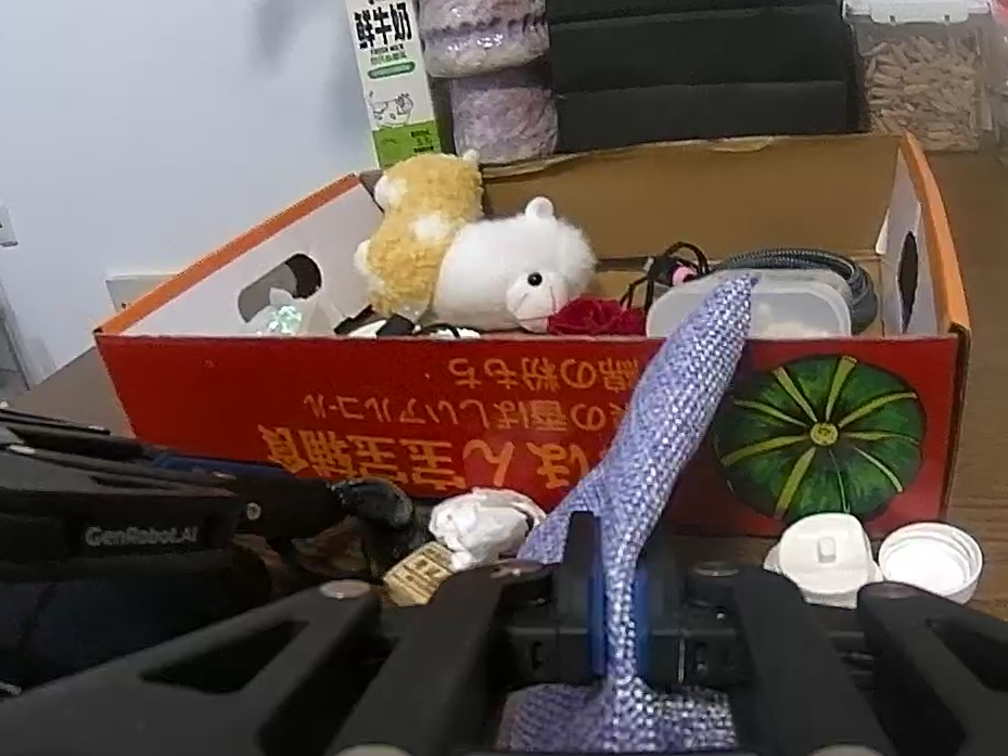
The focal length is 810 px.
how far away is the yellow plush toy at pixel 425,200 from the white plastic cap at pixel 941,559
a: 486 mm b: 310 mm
b
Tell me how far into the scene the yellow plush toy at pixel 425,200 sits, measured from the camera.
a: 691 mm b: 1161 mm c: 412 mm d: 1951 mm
c
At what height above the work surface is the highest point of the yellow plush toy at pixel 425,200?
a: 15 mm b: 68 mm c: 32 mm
b
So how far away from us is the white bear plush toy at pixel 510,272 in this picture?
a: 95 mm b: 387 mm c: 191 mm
b
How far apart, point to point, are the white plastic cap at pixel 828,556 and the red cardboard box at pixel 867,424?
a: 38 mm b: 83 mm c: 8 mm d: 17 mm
a
